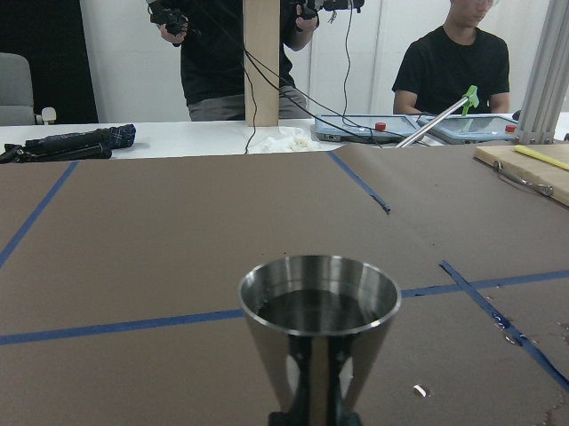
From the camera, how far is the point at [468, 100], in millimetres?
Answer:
1316
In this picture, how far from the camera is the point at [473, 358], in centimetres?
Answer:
28.3
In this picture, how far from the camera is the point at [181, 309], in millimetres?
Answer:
324
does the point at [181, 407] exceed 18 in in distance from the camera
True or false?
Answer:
False.
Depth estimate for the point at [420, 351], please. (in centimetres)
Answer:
28.9
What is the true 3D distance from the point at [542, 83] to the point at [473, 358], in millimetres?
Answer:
621
